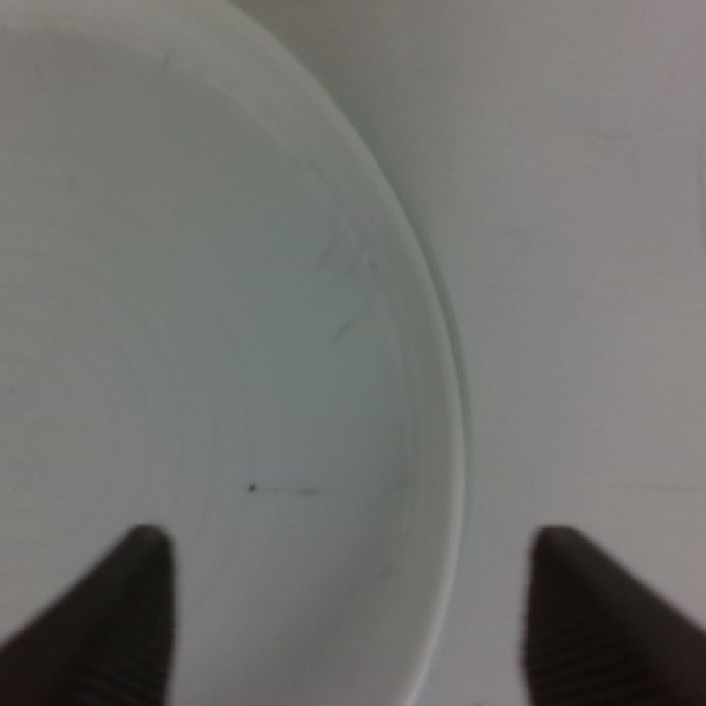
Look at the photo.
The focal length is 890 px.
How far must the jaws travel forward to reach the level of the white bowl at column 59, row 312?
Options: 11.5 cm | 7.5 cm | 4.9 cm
7.5 cm
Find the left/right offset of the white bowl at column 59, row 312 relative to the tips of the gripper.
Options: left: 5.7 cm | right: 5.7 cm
left: 5.7 cm
